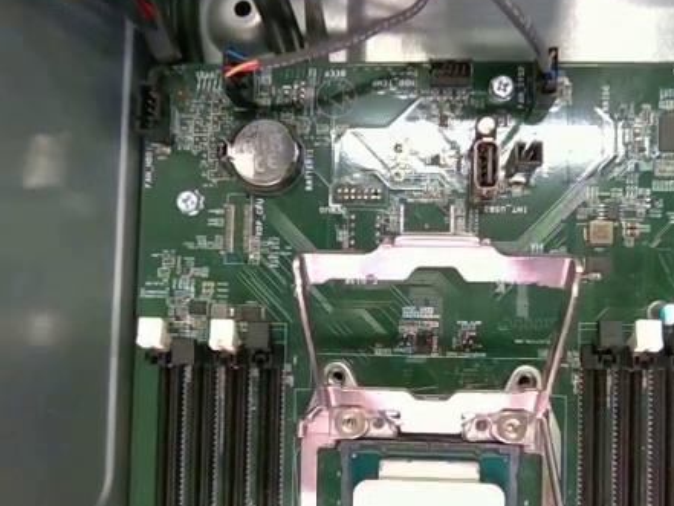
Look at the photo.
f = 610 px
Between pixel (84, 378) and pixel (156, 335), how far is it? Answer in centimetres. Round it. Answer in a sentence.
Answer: My estimate is 2 centimetres.
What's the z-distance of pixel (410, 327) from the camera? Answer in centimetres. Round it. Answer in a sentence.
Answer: Pixel (410, 327) sits about 18 centimetres away.
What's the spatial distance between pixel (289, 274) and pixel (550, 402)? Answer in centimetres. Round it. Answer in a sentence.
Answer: It comes to 9 centimetres.
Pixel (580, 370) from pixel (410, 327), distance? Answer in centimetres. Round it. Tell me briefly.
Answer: Best guess: 5 centimetres.
